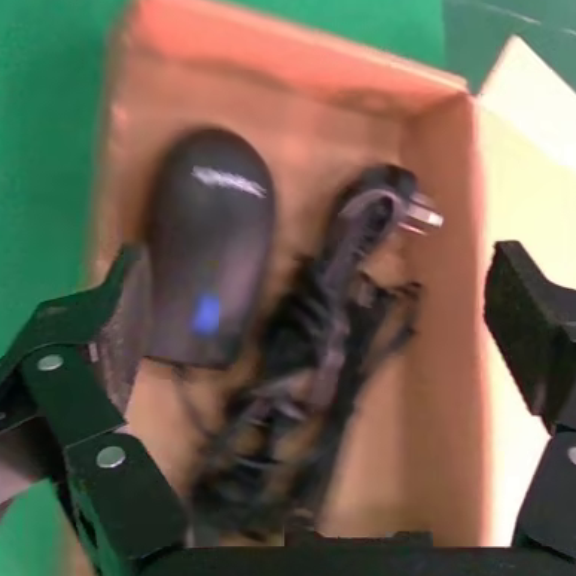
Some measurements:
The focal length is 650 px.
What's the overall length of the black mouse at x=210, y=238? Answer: 3.7 in
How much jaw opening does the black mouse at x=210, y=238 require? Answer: 2.0 in
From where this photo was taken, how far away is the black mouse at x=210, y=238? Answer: 9.9 in
